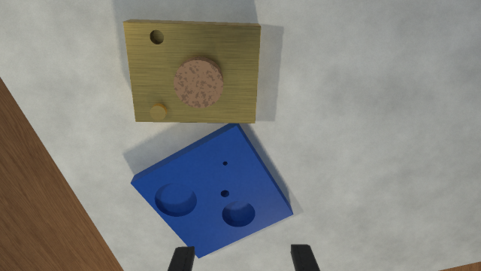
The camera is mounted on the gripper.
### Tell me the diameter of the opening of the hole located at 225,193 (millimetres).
11

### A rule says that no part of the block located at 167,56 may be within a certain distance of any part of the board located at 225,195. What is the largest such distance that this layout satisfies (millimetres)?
6

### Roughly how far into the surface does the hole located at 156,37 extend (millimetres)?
16

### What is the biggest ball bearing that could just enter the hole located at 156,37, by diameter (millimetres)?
13

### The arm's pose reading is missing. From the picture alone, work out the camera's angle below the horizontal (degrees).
64

